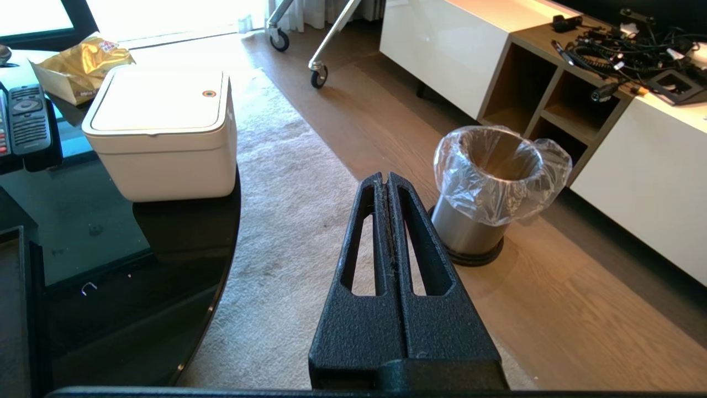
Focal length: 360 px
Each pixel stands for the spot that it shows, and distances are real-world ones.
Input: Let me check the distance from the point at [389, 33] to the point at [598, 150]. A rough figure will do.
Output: 966 mm
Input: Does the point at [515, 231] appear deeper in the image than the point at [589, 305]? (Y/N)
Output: Y
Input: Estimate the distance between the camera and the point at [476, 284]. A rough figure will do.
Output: 956 mm
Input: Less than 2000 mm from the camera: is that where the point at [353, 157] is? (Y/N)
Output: Y
